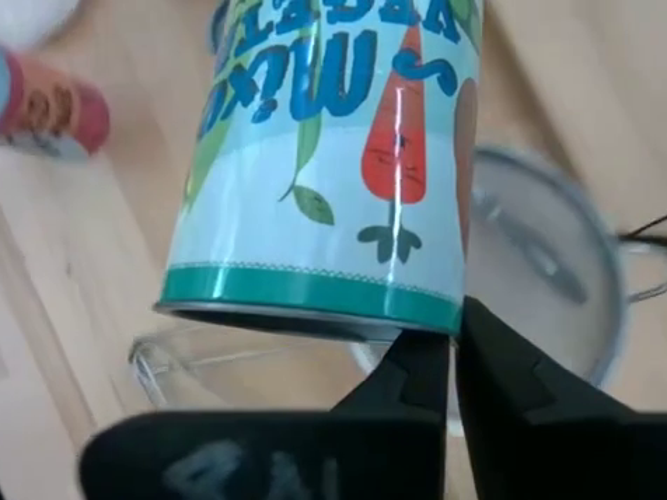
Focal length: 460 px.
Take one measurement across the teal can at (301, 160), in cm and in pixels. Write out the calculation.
Actual size ≈ 5.5 cm
Endpoints: (193, 152), (468, 174)
Apparent size = √((468 - 193)² + (174 - 152)²) = 276 px
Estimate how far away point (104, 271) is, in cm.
33.8
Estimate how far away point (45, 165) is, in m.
0.340
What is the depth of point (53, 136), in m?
0.300
